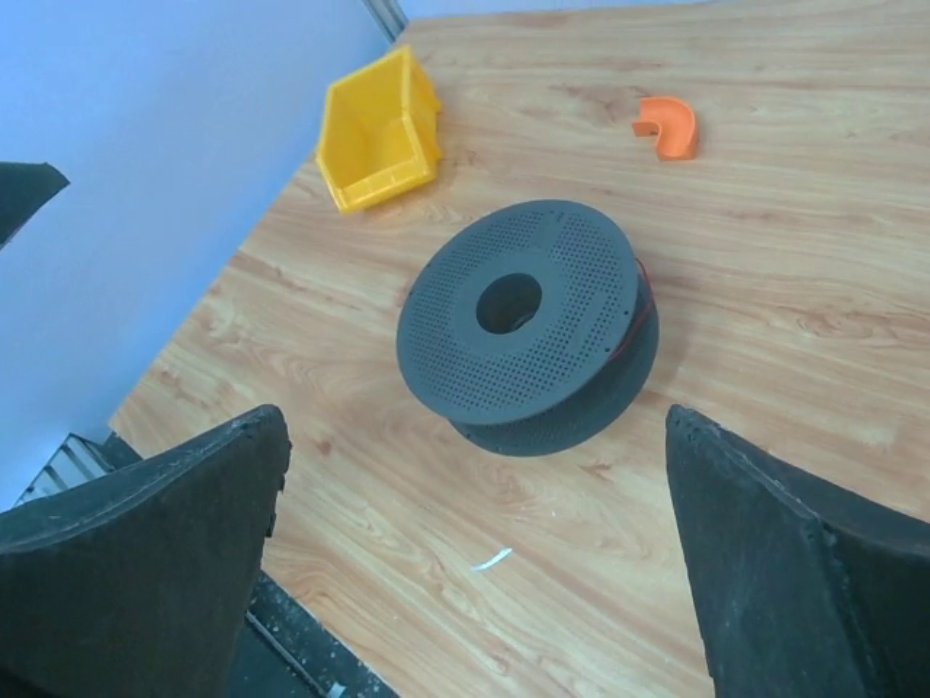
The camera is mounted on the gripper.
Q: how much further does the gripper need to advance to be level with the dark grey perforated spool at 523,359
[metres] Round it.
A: 0.19
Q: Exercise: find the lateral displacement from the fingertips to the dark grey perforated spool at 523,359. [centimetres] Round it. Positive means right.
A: 3
